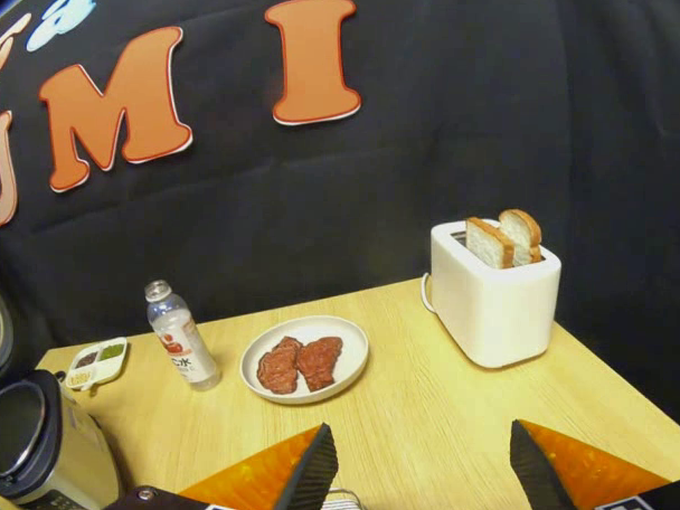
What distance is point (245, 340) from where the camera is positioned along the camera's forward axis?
24.24 inches

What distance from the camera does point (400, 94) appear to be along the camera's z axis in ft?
1.92

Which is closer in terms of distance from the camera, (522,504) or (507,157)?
(522,504)

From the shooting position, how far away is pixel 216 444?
38.4 cm

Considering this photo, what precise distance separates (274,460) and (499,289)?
32.0cm

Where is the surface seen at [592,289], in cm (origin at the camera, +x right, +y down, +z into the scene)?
(56.2, 8.4, 66.2)

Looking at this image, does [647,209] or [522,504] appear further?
[647,209]

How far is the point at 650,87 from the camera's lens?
16.45 inches

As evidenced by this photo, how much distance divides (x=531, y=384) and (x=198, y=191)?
25.40 inches

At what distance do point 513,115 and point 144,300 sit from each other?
2.901 ft

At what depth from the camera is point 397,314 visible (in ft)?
1.94

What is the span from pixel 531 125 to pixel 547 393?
0.58m

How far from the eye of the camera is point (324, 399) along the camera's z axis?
434 millimetres

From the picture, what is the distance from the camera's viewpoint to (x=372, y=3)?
0.51m

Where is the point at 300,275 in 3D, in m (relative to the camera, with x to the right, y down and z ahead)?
(-0.080, 0.046, 0.717)

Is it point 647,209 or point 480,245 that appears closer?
point 480,245

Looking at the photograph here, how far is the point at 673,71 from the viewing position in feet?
1.16

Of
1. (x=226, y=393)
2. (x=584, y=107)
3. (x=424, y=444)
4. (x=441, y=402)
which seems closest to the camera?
(x=424, y=444)

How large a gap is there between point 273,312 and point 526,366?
1.555 ft

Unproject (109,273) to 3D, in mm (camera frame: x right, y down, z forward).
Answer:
(-517, 36, 672)

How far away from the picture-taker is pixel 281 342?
55.7 centimetres

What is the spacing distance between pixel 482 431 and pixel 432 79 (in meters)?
0.64

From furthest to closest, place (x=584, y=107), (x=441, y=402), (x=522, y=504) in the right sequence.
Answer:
(x=584, y=107) → (x=441, y=402) → (x=522, y=504)
